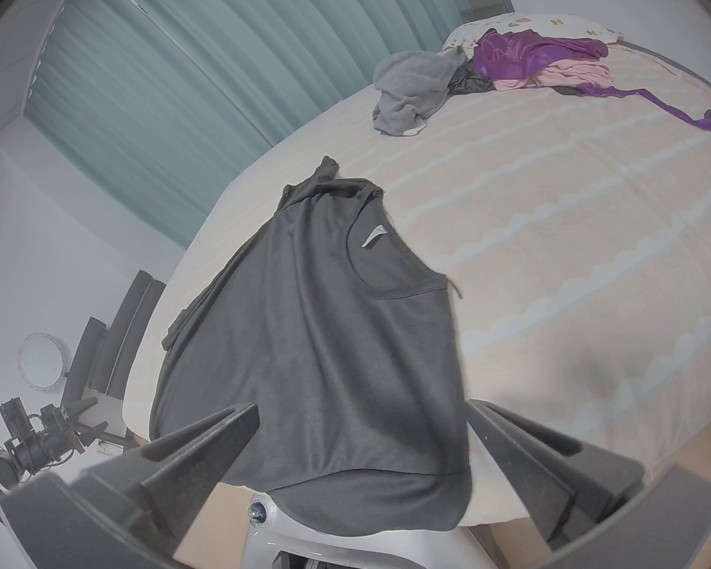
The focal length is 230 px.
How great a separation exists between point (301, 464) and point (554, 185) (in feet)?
1.11

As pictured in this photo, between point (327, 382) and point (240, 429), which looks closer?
point (240, 429)

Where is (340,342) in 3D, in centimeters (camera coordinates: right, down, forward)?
(-1.3, 5.1, 19.4)

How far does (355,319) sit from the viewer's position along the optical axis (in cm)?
20.3

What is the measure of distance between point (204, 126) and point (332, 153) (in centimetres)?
151.9

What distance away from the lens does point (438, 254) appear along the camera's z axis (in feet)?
0.65

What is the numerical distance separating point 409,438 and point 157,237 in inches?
112.79

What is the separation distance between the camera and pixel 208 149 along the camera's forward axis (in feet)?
4.58

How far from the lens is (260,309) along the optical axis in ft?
0.95

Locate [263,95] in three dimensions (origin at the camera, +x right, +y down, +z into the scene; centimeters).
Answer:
(-59.3, -122.8, 115.4)

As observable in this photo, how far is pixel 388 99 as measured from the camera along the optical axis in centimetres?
34.5

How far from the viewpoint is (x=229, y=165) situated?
152.9 centimetres

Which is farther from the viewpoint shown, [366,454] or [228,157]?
[228,157]

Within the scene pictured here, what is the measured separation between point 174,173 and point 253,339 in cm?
212.4

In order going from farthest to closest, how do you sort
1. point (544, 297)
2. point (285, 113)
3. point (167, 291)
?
point (285, 113), point (167, 291), point (544, 297)

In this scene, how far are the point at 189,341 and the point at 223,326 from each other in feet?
0.42

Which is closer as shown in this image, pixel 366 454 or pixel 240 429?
pixel 240 429

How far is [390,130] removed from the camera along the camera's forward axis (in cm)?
36.4

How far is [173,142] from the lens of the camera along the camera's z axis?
1282mm

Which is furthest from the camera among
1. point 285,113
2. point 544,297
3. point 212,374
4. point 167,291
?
point 285,113

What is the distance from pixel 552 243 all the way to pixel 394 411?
17.7cm

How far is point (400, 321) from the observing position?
181 millimetres

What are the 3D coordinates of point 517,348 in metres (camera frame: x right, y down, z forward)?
(0.106, 0.041, 0.124)
